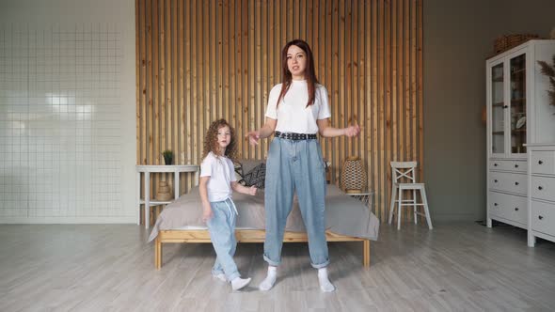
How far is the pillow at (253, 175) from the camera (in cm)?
445.3
